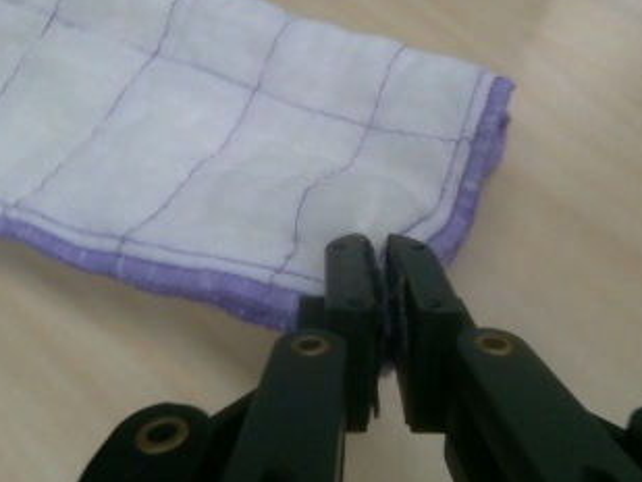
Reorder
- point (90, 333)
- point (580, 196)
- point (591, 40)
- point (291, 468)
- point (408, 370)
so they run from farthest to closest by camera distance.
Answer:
point (591, 40)
point (580, 196)
point (90, 333)
point (408, 370)
point (291, 468)

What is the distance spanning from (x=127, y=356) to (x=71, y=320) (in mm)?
22

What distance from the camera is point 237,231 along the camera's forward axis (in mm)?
129

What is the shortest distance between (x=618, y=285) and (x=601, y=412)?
43 millimetres

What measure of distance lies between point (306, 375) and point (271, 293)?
0.164 ft

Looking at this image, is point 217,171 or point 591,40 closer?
point 217,171

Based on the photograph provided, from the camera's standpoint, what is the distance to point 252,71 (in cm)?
17.4

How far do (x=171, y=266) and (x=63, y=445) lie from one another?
62mm

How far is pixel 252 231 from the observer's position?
12.9 cm

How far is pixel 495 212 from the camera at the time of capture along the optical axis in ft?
0.524

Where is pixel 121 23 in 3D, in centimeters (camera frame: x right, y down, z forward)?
(-8.1, -8.9, 18.5)

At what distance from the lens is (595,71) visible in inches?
7.38

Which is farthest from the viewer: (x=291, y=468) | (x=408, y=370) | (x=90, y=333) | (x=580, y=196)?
(x=580, y=196)

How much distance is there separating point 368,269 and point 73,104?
14.1cm

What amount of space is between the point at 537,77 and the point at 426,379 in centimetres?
16.0

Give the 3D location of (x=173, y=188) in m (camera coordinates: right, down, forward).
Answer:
(-0.048, -0.017, 0.148)

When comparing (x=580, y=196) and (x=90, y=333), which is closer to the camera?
(x=90, y=333)

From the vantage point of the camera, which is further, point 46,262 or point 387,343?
point 46,262

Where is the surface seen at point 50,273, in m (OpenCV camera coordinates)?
(-0.087, 0.010, 0.148)

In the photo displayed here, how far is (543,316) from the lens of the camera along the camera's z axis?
14.4 cm

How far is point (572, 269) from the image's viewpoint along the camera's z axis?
15.1 centimetres

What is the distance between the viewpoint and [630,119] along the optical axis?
177 mm

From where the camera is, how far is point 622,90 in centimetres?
18.3
